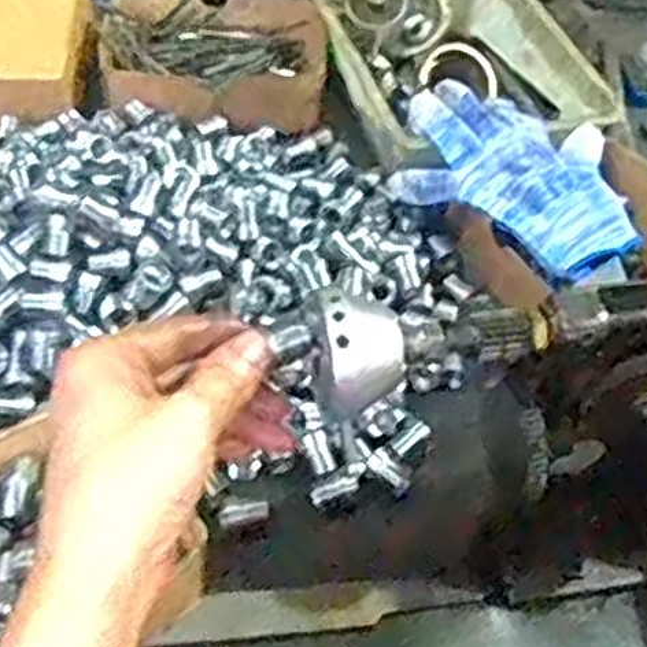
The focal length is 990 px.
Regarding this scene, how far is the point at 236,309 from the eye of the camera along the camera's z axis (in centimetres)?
55.6

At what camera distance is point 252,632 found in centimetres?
48.1

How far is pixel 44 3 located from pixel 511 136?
1.219ft

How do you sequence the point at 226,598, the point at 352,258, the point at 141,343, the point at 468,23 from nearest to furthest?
the point at 141,343 < the point at 226,598 < the point at 352,258 < the point at 468,23

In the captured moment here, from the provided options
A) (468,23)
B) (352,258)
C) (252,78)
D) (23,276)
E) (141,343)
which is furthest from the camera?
(468,23)

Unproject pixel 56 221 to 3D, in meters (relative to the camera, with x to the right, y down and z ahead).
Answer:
(-0.152, -0.058, 0.556)

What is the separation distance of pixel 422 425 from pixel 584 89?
317 mm

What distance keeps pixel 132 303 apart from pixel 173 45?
0.324 meters

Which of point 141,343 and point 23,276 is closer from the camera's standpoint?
point 141,343

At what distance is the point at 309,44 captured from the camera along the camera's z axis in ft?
2.641

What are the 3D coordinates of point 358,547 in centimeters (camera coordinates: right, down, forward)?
(1.8, 11.6, 51.1)

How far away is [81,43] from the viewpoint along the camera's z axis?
74.6cm

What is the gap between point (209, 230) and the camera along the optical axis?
57.7cm

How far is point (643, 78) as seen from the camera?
84.4 centimetres

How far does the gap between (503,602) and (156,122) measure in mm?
425

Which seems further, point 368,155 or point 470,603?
point 368,155

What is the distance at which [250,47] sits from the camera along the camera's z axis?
31.53 inches

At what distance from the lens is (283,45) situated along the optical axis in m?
0.808

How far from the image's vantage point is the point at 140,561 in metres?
0.317

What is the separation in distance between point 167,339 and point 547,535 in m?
0.256

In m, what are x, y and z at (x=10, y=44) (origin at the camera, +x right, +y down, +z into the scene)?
(-0.231, -0.206, 0.722)

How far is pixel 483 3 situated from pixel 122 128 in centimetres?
33.8
